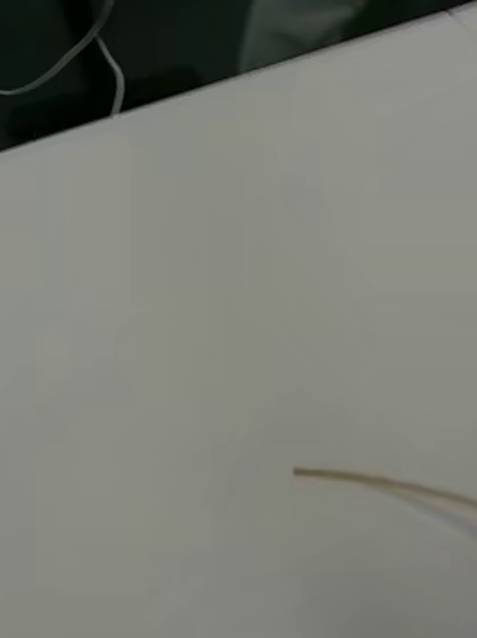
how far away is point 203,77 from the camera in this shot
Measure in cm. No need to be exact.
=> Point 203,77 sits about 143 centimetres away.
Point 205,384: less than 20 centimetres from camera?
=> no
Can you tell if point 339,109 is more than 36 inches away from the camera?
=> no
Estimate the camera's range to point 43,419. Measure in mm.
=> Roughly 397 millimetres from the viewpoint.
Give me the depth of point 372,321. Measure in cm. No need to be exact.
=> Somewhere near 43 centimetres.
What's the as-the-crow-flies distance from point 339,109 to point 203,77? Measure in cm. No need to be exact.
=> Estimated: 101 centimetres.
